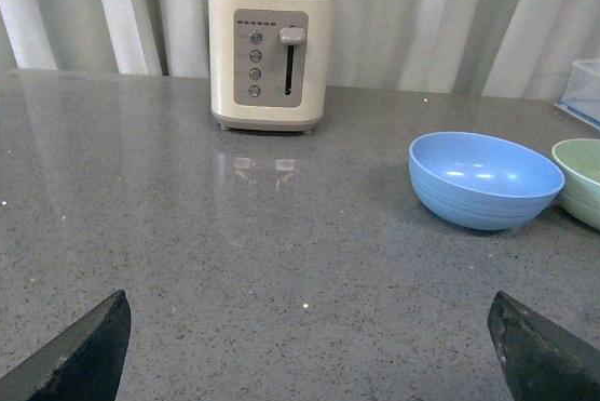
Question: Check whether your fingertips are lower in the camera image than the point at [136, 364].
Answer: No.

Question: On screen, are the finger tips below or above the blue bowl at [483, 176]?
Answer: The finger tips appear below the blue bowl at [483, 176] in the image.

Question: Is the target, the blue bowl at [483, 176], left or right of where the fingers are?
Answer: Right!

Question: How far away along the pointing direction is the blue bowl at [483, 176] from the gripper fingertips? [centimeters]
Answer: 33.0 cm from the fingertips.

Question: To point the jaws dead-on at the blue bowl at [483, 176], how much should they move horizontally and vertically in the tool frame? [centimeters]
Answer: Shift 22.0 cm right and 11.9 cm down.

